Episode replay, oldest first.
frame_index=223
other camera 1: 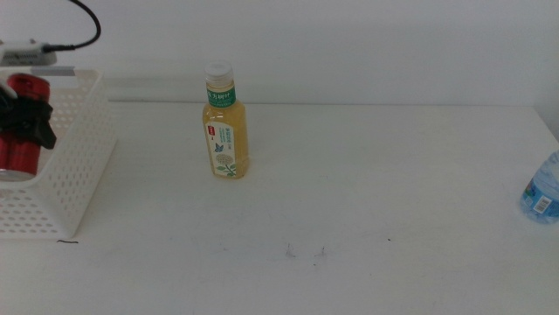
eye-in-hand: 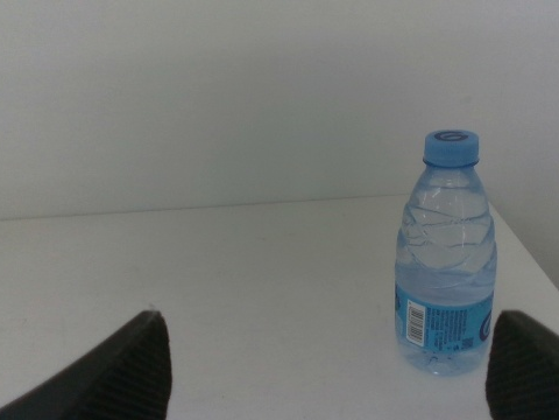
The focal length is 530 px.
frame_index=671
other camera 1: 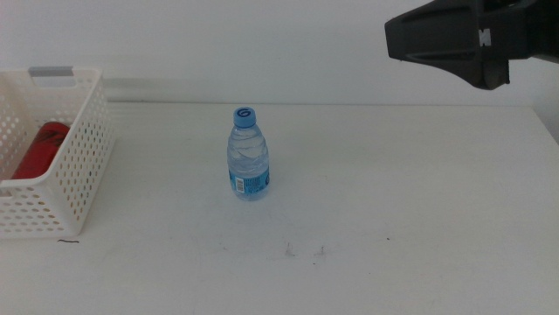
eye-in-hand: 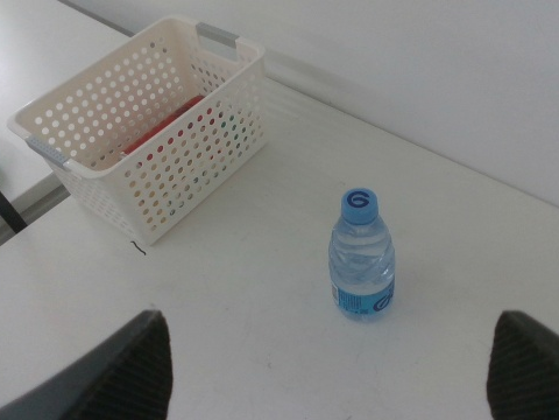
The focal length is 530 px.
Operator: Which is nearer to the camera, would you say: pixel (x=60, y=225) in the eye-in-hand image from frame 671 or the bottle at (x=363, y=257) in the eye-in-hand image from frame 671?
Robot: The bottle at (x=363, y=257) in the eye-in-hand image from frame 671.
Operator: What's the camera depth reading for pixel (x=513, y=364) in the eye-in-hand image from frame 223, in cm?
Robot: The camera is 10.4 cm from pixel (x=513, y=364) in the eye-in-hand image from frame 223.
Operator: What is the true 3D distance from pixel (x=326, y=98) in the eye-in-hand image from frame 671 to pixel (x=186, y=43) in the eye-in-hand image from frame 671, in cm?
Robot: I'd say 21.6 cm.
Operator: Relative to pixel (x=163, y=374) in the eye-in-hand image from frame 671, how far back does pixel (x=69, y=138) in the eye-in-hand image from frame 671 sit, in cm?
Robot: Around 57.5 cm deeper.
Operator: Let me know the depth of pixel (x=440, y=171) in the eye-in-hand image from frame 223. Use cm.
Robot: It's roughly 31.9 cm from the lens.
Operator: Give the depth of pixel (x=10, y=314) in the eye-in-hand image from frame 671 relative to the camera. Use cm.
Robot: Around 61.8 cm.
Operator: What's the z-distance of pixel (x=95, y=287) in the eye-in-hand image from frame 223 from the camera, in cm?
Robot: It's about 49.1 cm away.
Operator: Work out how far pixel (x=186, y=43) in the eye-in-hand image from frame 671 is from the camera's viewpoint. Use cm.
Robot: Depth: 73.0 cm.
